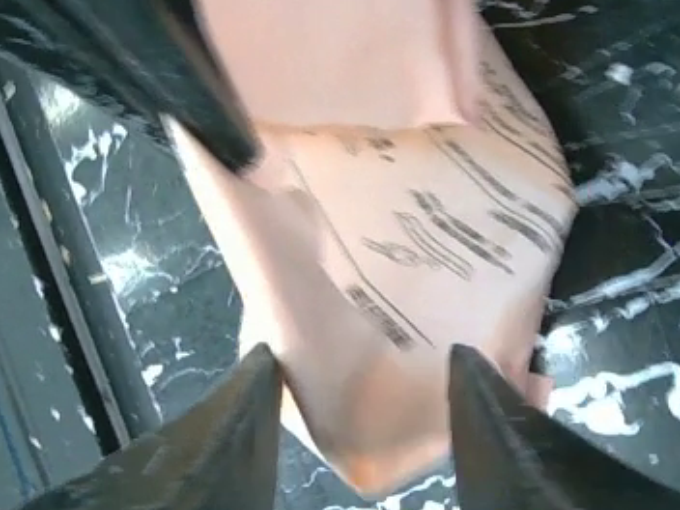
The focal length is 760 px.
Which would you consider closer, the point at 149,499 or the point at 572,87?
the point at 149,499

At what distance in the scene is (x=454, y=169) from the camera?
0.195 metres

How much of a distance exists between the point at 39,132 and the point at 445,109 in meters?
0.278

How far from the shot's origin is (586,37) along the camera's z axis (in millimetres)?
271

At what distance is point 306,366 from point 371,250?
0.042 m

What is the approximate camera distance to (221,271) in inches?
13.85

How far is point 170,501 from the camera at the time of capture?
0.076 metres

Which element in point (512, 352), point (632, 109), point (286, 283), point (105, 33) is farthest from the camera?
point (632, 109)

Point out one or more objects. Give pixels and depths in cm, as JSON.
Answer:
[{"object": "bag", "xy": [391, 261], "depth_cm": 17.5}]

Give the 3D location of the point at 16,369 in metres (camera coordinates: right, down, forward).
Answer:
(-0.175, 0.062, 0.416)

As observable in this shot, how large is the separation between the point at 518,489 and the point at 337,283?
0.283ft

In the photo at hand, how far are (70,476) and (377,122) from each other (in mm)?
298

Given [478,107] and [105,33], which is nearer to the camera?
[105,33]

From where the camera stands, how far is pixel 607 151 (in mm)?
270

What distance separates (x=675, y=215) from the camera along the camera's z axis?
0.260 metres

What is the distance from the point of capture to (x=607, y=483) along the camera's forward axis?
79 millimetres

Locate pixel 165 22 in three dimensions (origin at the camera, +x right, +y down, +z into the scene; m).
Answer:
(-0.028, -0.038, 0.126)

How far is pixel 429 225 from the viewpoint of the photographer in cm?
18.4
